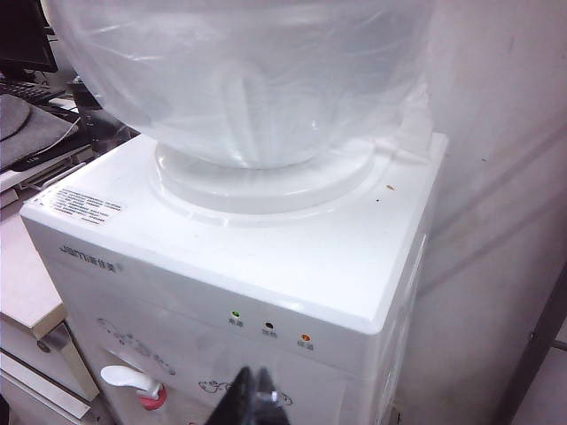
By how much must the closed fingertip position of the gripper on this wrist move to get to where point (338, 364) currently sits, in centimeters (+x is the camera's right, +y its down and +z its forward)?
(3.9, 5.4, 14.5)

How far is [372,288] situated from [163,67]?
0.554 ft

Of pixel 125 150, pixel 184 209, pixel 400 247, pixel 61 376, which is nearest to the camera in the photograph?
pixel 400 247

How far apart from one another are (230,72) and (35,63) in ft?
2.82

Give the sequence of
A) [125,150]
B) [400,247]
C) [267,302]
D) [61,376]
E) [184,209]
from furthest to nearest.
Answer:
[61,376]
[125,150]
[184,209]
[400,247]
[267,302]

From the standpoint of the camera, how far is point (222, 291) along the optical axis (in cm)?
25.0

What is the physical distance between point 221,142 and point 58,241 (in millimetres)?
158

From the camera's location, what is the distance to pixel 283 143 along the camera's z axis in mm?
261

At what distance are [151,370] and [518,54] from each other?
0.44 metres

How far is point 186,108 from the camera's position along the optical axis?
229 millimetres

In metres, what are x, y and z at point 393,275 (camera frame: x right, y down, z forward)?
(0.065, 0.040, 0.249)

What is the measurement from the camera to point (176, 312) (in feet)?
0.94

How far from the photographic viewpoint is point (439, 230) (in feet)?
1.68

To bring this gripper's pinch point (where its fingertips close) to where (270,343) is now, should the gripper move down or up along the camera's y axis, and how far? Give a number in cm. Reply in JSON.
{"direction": "down", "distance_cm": 4.8}

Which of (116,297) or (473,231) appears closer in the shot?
(116,297)

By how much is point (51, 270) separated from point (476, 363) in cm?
56.9

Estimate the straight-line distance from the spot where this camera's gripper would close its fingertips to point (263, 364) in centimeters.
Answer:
19.0

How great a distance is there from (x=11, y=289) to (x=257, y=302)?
0.45 metres

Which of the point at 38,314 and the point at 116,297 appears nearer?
the point at 116,297

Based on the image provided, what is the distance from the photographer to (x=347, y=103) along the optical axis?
24.6 centimetres

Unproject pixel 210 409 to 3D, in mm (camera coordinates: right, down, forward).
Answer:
(-76, 192, 391)

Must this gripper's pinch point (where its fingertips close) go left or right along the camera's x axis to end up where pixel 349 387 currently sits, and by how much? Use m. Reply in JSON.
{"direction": "right", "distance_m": 0.047}

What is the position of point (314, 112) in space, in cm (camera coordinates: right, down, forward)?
(1.6, -5.9, 24.3)

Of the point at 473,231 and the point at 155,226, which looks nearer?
the point at 155,226

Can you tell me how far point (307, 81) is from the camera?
0.739ft

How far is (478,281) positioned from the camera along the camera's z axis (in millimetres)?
524

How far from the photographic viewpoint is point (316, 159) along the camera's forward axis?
0.32 meters
